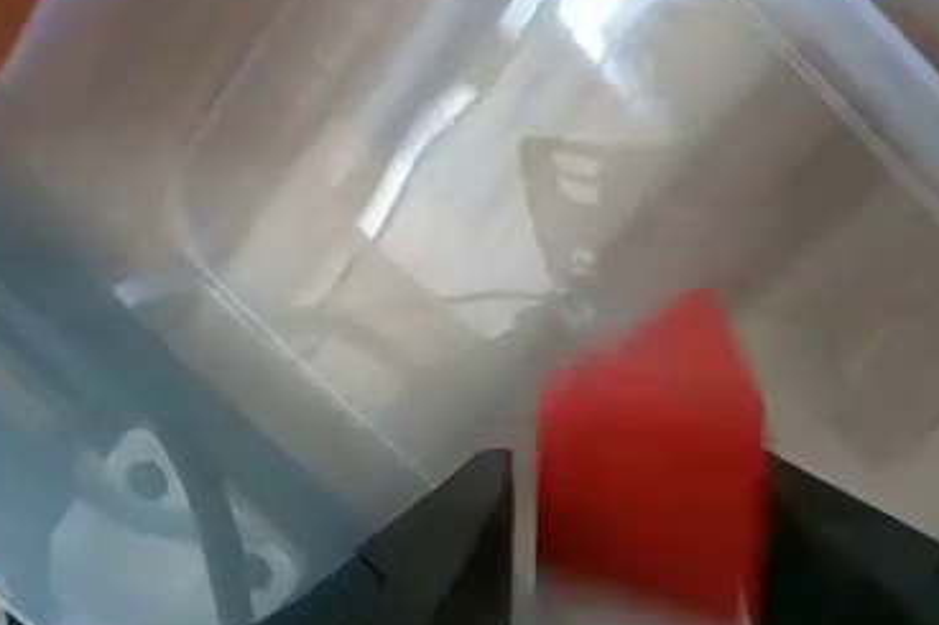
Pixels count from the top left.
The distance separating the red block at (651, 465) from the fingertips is 0.8 inches.
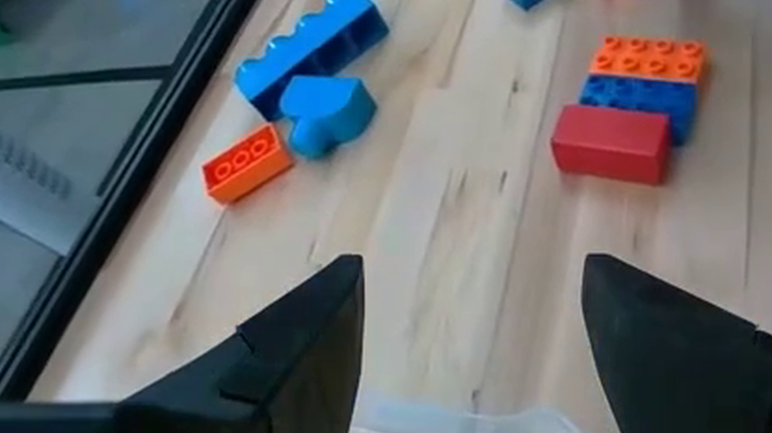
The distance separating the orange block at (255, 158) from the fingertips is 14.5 inches.
